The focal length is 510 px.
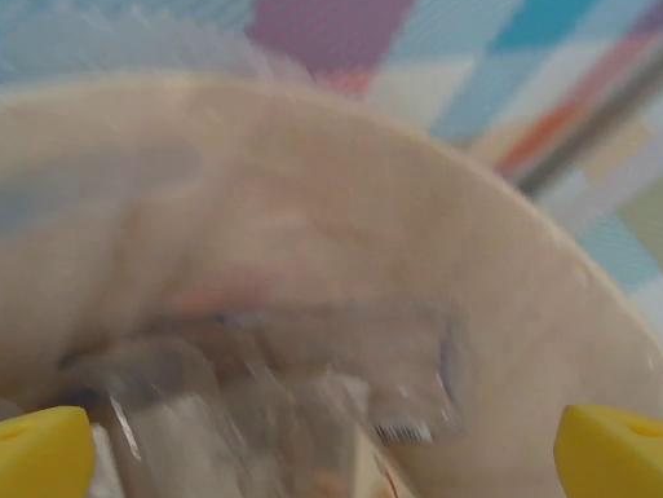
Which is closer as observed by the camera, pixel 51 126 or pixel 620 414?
pixel 620 414

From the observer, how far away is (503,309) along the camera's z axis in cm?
20.1

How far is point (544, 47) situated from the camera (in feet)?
1.151

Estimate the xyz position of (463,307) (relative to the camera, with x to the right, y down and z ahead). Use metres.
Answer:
(0.054, 0.024, 0.212)

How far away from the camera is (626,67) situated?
0.485m

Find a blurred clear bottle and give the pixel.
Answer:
(288,446)

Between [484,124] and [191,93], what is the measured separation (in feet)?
1.067

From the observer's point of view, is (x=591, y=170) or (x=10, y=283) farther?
(x=591, y=170)

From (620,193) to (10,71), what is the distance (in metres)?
0.602

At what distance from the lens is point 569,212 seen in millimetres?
625

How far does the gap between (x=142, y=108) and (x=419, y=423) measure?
0.465 ft

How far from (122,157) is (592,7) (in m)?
0.328

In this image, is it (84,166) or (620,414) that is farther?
(84,166)

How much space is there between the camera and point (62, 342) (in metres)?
0.215

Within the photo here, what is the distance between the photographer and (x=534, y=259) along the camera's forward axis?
183 millimetres

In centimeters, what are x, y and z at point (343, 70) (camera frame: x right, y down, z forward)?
(0.6, -8.8, 25.0)

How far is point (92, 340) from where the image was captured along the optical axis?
0.751 feet

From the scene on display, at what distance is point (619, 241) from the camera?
23.08 inches
